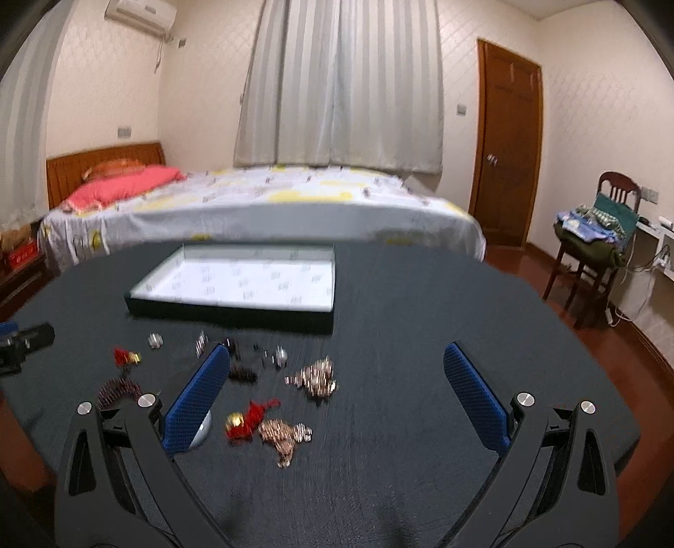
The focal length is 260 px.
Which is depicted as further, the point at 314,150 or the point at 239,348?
the point at 314,150

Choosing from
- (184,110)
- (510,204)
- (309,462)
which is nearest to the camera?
(309,462)

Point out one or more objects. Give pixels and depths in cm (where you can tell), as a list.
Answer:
- red-and-gold charm [127, 357]: 22.9 cm
- gold bell [249, 420]: 19.2 cm
- black bracelet [242, 372]

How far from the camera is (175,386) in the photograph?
70 millimetres

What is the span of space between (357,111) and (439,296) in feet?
5.985

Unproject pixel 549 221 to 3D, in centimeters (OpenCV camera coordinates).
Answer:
(209.8, -50.2, 189.0)

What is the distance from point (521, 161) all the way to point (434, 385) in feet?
8.504

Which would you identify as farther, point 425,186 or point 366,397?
point 425,186

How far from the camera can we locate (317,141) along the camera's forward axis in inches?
71.36

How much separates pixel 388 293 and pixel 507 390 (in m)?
0.351

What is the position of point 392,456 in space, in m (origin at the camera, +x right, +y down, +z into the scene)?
(0.046, 0.153, 0.172)

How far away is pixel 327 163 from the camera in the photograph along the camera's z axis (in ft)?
6.312

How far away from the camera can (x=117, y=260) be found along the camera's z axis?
0.514 meters

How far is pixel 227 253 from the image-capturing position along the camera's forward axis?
493 mm

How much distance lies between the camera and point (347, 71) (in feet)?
5.127

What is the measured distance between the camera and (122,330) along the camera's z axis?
0.278 m

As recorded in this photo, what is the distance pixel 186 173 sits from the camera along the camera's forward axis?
198.1 cm

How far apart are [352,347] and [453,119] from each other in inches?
87.79
